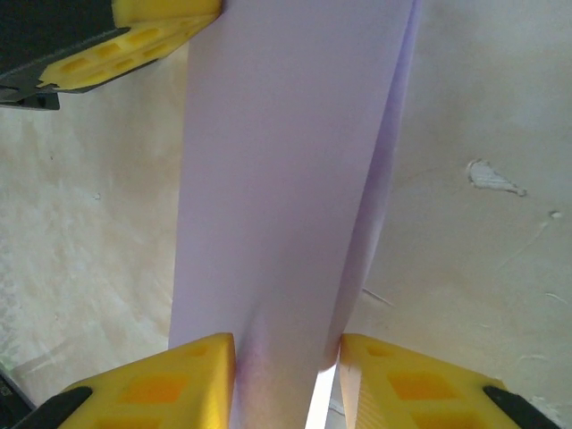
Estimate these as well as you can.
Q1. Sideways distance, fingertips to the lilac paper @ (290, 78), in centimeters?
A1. right by 0.1 cm

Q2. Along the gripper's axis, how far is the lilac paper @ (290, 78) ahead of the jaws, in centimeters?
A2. 4.6 cm

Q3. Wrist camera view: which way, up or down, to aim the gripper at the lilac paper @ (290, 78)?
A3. up

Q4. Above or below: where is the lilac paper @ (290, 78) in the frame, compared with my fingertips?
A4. above

